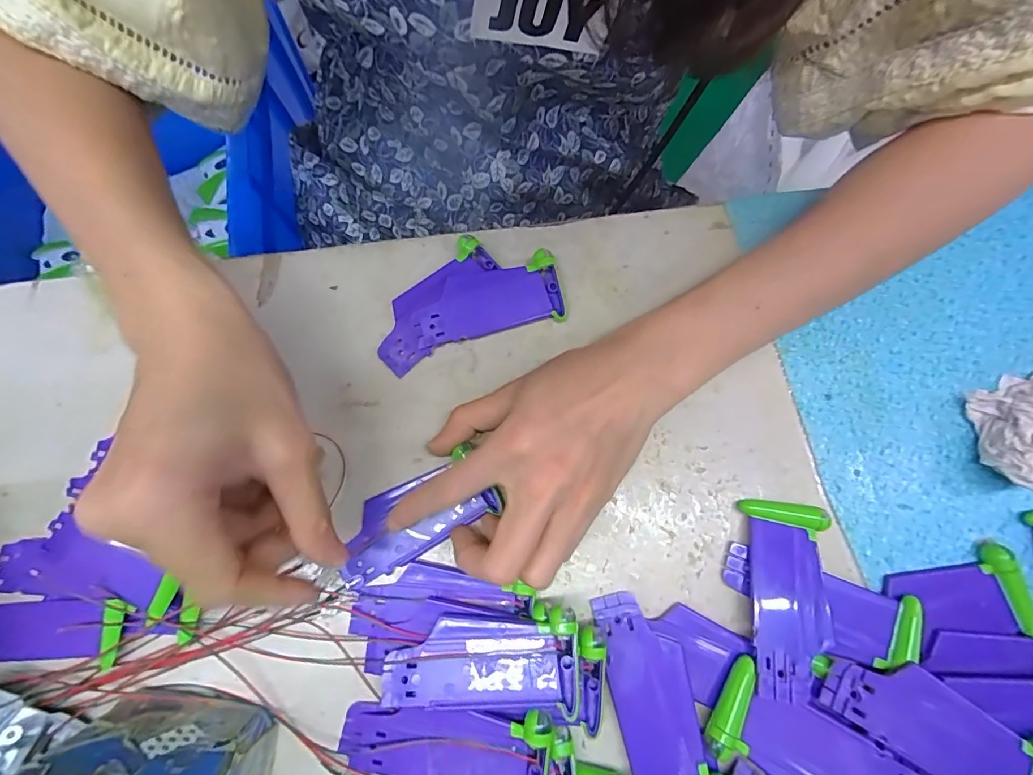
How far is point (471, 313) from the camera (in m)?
0.260
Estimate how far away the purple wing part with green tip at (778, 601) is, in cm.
22.4
